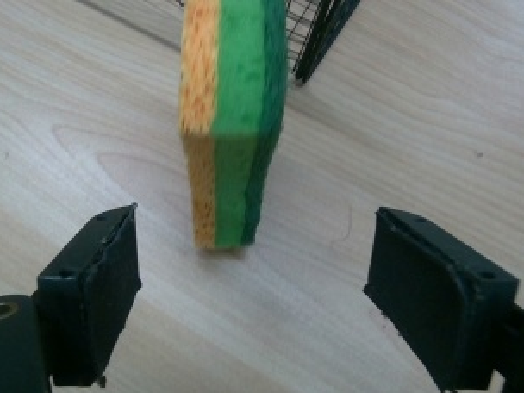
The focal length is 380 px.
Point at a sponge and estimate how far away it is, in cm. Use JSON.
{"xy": [233, 33], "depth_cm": 9.0}
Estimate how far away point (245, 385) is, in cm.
15.5
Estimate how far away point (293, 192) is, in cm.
18.6
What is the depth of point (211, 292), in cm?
16.7
